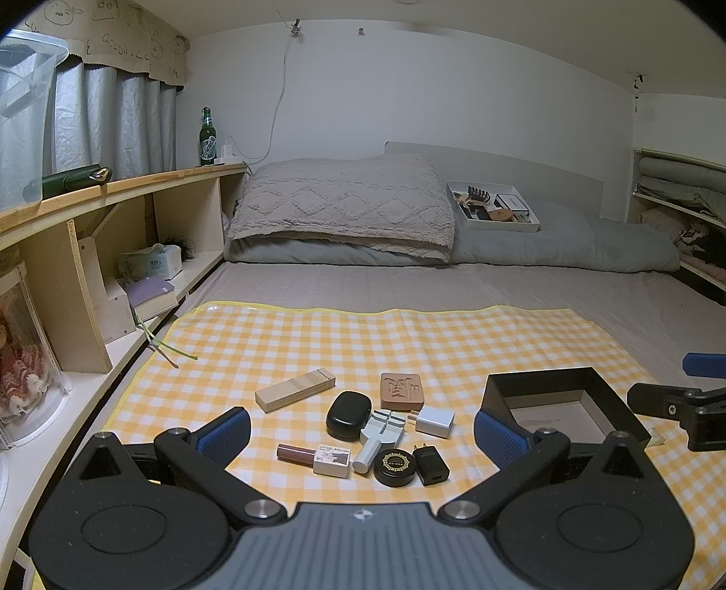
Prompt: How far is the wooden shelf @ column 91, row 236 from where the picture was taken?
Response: I'd estimate 425 mm.

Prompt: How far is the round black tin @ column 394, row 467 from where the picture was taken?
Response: I'd estimate 365 mm.

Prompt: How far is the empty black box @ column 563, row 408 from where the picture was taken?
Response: I'd estimate 469 mm.

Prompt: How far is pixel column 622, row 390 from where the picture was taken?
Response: I'd estimate 499 mm.

